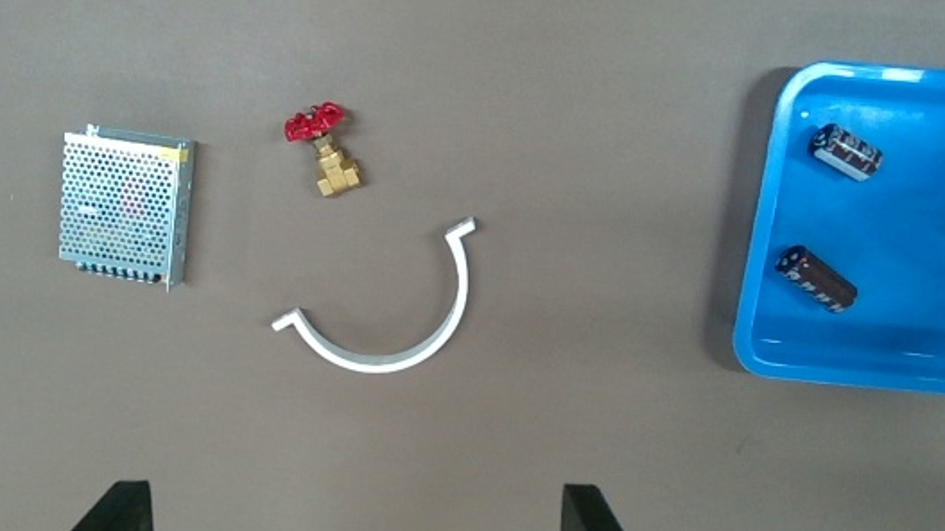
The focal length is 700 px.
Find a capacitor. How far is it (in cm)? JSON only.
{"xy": [798, 264], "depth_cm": 57.7}
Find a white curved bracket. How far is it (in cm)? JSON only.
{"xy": [341, 357], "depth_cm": 62.3}
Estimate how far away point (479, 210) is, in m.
0.609
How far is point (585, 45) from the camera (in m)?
0.577
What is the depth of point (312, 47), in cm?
58.9
